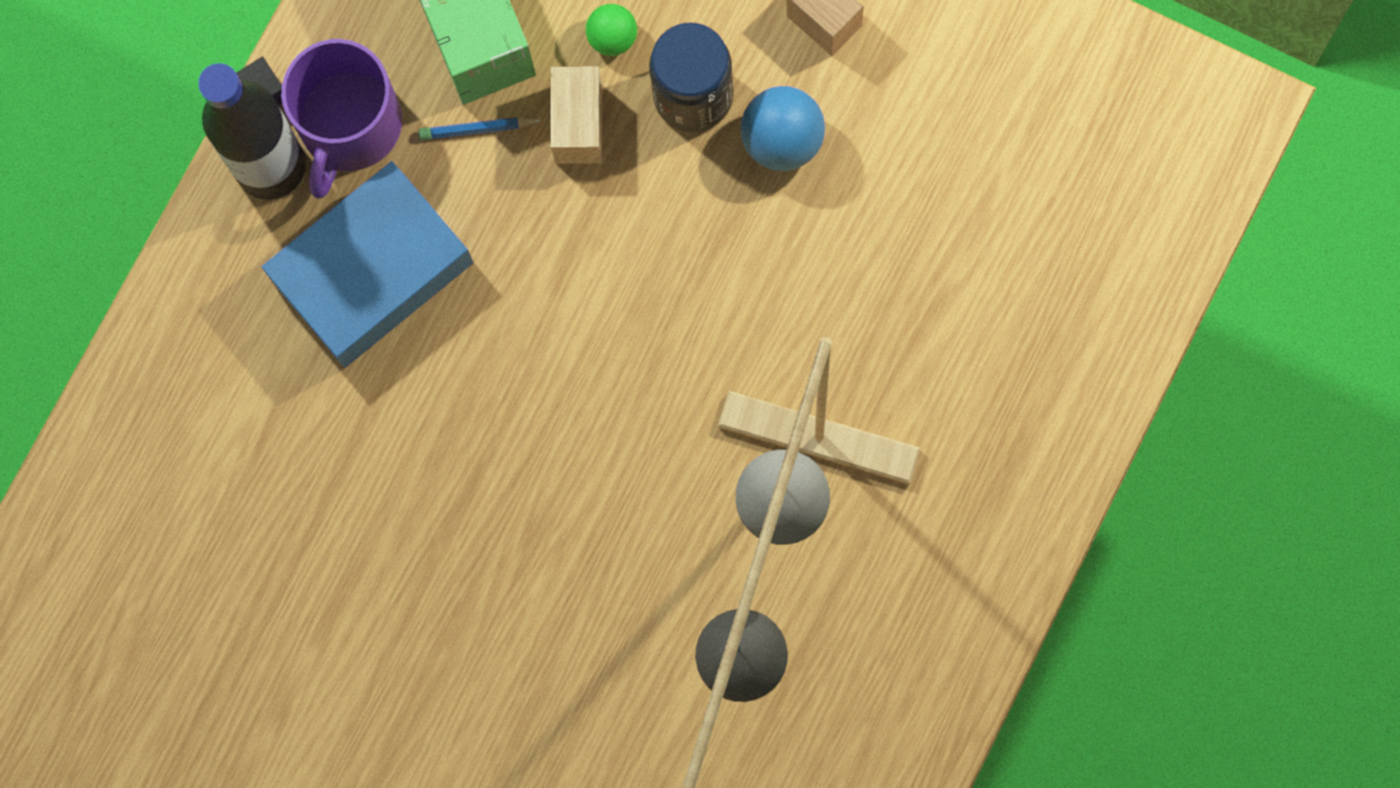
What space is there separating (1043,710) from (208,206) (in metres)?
1.153

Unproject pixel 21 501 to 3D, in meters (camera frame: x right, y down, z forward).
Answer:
(-0.546, 0.086, 2.436)

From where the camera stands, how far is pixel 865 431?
7.936ft

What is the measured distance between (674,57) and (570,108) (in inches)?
4.06

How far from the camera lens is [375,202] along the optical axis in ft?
7.965

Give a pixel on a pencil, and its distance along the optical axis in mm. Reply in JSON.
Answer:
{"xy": [474, 127], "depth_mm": 2476}

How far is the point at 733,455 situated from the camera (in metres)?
2.428

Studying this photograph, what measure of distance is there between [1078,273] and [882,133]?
19.7cm

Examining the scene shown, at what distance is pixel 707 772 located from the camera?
238.0 centimetres

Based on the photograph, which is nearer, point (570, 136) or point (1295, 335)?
point (570, 136)

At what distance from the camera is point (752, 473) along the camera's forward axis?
2.102 meters

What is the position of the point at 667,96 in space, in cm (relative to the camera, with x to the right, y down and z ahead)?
(-2.6, -23.6, 240.0)

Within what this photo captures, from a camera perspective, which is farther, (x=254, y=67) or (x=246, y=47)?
(x=246, y=47)

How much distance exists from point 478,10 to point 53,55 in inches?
42.77

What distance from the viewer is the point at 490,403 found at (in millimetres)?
2441

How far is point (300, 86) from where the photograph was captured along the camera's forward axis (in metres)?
2.457

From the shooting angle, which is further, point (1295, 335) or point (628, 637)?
point (1295, 335)

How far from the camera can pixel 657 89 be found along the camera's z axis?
7.882 ft

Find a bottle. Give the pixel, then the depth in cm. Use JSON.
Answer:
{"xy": [250, 134], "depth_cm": 232.5}
